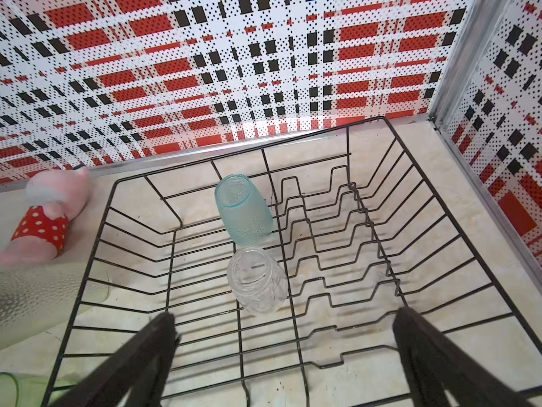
- Which of the dish rack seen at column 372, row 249 and the pale teal frosted tumbler sits nearer to my fingertips?
= pale teal frosted tumbler
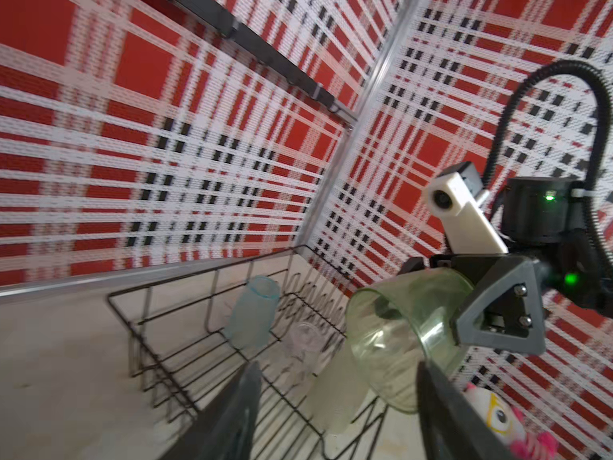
- Which of the dish rack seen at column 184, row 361 and the small green light seen at column 572, row 278 sits nearer to my fingertips?
= small green light
